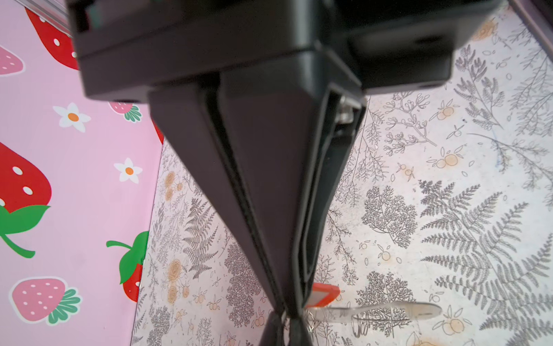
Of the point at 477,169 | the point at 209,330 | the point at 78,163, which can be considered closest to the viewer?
the point at 477,169

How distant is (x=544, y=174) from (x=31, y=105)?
2.637 ft

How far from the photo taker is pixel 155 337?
42.3 centimetres

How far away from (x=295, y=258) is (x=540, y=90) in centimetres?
32.3

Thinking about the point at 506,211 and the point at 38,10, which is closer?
the point at 506,211

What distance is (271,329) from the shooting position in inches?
3.07

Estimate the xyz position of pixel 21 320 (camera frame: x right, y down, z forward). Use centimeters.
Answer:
(-42.0, 22.8, 38.7)

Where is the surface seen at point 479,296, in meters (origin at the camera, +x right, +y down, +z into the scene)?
(0.187, 0.106, 0.197)

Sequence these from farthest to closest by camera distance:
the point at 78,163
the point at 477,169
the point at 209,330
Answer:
1. the point at 78,163
2. the point at 209,330
3. the point at 477,169

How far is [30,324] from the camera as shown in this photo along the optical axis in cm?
39.2

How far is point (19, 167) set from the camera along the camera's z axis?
0.45 m

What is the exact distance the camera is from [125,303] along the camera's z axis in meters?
0.50

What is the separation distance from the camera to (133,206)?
1.930 ft

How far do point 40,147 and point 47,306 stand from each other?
0.927 ft

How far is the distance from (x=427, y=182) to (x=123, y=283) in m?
0.61

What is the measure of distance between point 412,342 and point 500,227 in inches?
5.26

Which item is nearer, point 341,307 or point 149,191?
point 341,307

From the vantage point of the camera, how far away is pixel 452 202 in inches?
9.26

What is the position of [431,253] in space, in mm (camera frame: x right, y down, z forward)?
(162, 79, 229)

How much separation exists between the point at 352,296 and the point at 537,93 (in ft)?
0.90

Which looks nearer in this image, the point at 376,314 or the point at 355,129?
the point at 355,129

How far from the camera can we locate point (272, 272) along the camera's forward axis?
0.236 feet

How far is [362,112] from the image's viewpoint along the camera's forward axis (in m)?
0.09
